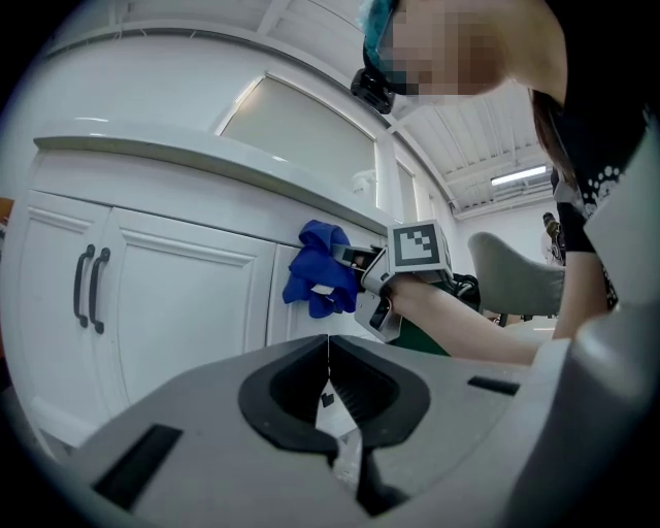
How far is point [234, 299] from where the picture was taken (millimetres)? 221 millimeters
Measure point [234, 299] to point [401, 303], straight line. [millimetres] 248 millimeters
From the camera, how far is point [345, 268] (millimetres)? 259 millimeters
